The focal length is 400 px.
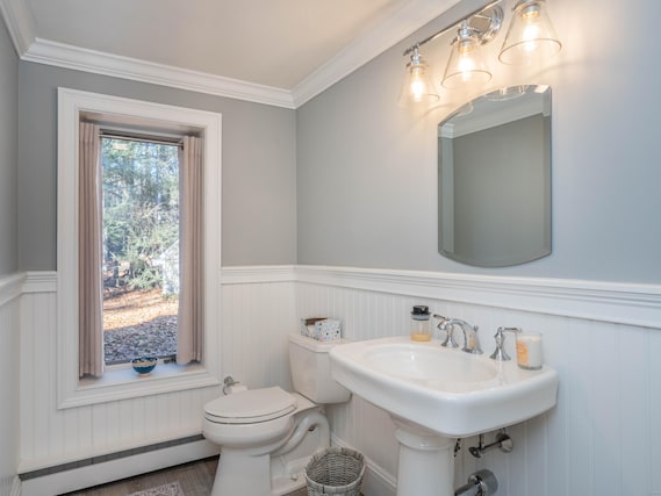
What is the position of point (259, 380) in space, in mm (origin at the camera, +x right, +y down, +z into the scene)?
(-466, 867, 2589)

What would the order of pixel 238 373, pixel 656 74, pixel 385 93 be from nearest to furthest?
pixel 656 74
pixel 385 93
pixel 238 373

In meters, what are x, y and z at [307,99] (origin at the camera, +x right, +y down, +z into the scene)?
(-0.15, -0.97, 2.59)

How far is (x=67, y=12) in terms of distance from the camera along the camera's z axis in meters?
1.74

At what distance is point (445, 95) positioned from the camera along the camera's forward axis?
1609 millimetres

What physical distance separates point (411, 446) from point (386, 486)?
789 mm

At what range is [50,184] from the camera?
2.04 metres

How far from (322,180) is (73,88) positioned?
145 cm

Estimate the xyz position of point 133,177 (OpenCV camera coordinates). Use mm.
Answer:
(-1251, -448, 2474)

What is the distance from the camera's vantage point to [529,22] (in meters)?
1.22

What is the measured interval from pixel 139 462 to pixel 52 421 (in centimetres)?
51

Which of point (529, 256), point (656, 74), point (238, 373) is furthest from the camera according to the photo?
point (238, 373)

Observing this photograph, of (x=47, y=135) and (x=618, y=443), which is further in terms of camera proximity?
(x=47, y=135)

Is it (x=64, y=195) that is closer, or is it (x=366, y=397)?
(x=366, y=397)

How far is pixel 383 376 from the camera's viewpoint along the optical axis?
115cm

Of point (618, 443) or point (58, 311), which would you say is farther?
point (58, 311)

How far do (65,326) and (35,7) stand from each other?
4.98 ft

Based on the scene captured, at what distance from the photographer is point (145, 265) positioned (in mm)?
2521

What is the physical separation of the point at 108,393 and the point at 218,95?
187cm

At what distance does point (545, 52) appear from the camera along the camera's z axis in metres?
1.27

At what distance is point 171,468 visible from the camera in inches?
88.2

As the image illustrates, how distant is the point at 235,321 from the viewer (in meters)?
2.53

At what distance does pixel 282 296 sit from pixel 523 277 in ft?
5.52
